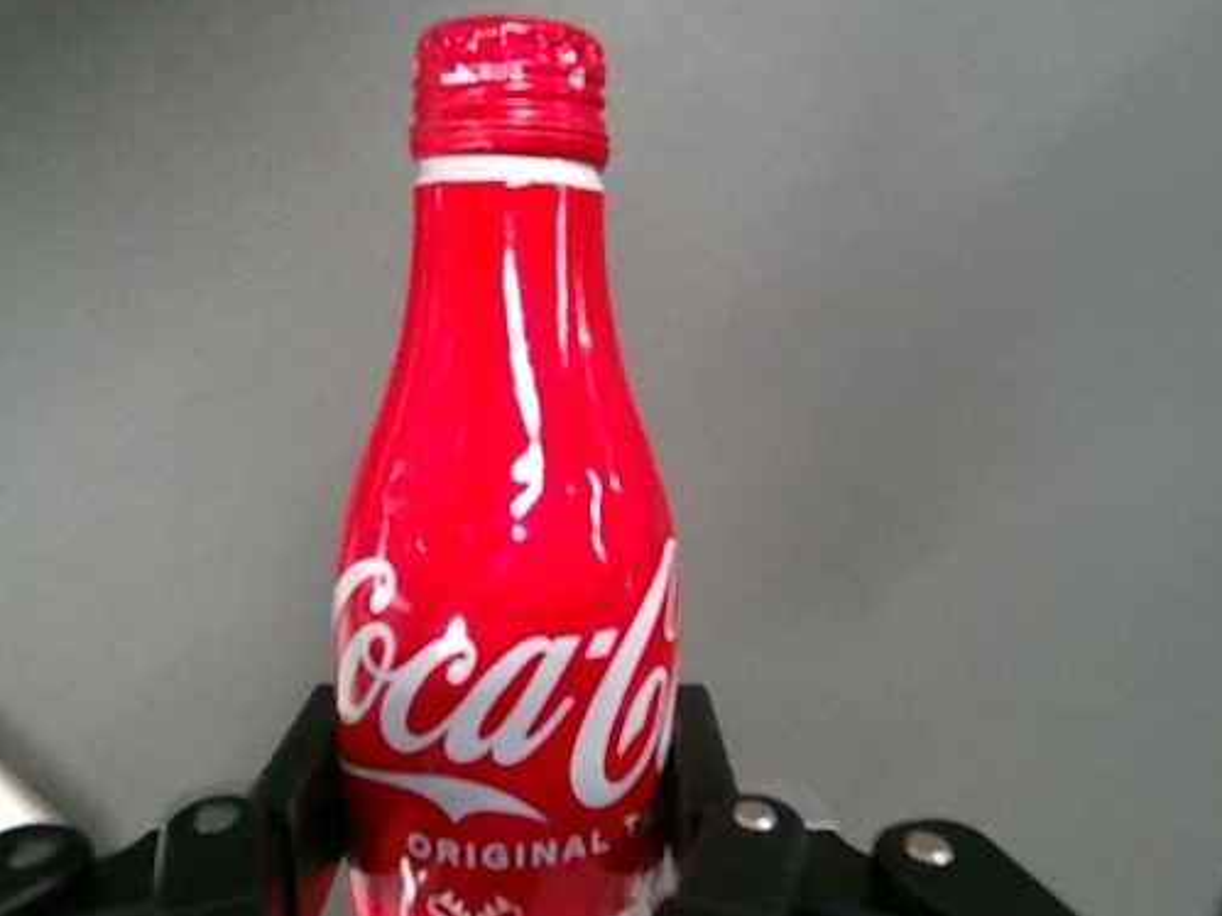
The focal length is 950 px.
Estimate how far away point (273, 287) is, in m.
0.325
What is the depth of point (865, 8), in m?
0.330
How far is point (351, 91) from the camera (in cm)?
31.9
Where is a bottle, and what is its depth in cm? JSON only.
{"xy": [505, 591], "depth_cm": 11.7}
